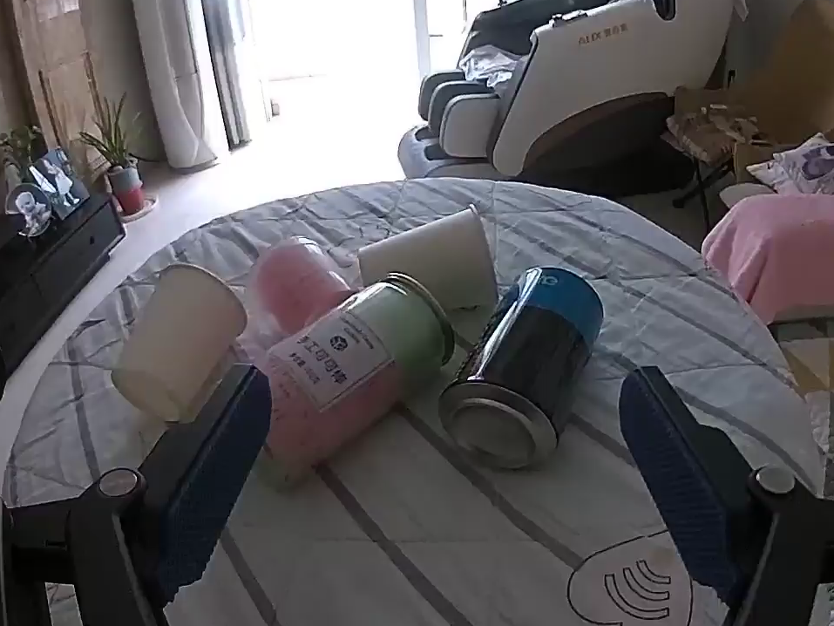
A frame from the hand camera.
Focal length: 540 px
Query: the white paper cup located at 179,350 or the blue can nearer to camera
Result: The blue can
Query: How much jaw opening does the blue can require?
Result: 5.6 centimeters
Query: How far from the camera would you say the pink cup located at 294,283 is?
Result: 34.1 centimeters
